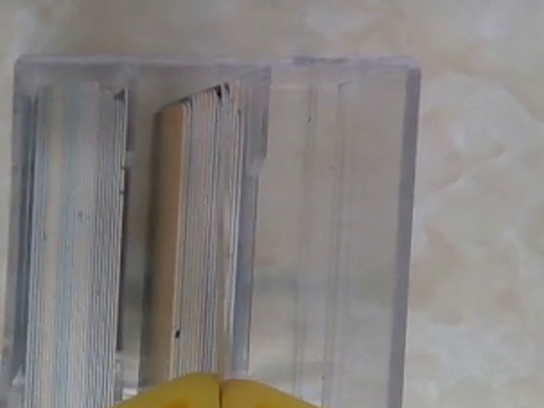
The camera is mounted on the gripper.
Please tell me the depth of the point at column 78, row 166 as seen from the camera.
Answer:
16.5 centimetres.
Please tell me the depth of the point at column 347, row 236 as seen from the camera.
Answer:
22.0 centimetres.
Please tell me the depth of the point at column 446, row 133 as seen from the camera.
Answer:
21.6 centimetres.
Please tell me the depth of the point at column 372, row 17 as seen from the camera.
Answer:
21.5 centimetres.
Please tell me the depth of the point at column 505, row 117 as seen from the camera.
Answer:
21.4 centimetres.
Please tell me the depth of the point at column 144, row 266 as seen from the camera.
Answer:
16.6 centimetres.
